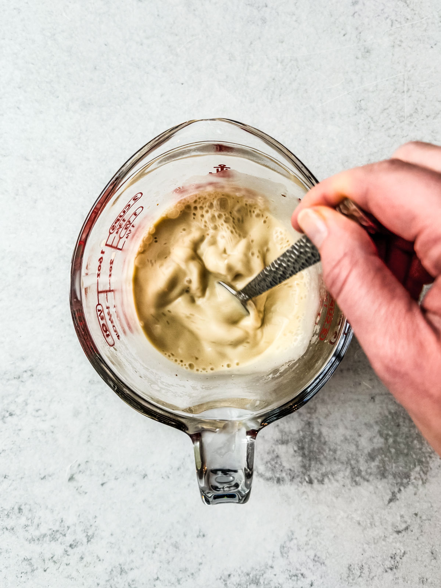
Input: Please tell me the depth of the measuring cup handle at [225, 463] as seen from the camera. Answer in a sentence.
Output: In this image, the depth of the measuring cup handle at [225, 463] is roughly 10.7 inches.
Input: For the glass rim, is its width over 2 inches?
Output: Yes.
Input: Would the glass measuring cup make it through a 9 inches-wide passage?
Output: Yes.
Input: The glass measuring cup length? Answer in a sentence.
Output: A ruler laid along the glass measuring cup would read about 6.9 inches.
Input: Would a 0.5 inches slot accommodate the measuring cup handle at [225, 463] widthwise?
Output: No.
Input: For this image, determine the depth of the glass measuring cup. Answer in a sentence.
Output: The scene depth at the glass measuring cup is 12.0 inches.
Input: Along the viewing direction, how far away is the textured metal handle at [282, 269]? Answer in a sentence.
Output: The image puts the textured metal handle at [282, 269] at a depth of 10.0 inches.
